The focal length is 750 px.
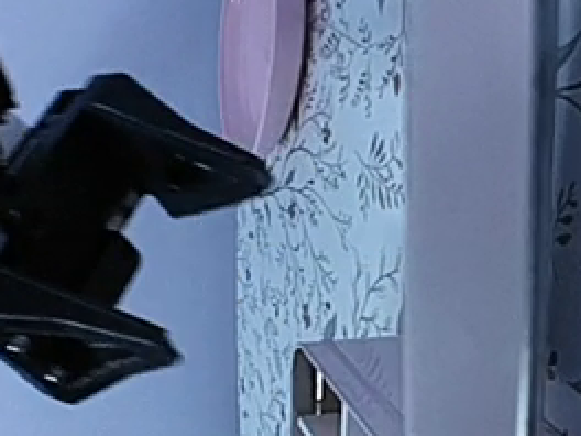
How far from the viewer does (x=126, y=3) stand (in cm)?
72.3

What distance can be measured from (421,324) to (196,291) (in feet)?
2.391

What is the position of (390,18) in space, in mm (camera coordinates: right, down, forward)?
(46, -95, 347)

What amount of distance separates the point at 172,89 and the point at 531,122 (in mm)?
726

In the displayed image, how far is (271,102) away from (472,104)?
435mm

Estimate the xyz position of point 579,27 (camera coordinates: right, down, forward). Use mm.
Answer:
(86, -57, 207)

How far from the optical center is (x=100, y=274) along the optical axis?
0.300 m

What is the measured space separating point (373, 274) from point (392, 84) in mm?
97

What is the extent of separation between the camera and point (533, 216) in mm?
48

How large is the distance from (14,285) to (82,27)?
0.531 meters

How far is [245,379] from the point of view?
704mm

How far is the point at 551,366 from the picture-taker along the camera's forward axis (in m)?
0.228

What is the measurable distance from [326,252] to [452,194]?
15.67 inches

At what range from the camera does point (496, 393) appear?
0.167ft

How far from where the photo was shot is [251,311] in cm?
66.5

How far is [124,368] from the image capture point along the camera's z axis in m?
0.251

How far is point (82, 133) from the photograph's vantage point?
0.966 ft

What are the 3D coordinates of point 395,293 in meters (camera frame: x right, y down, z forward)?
(0.049, 0.036, 0.351)
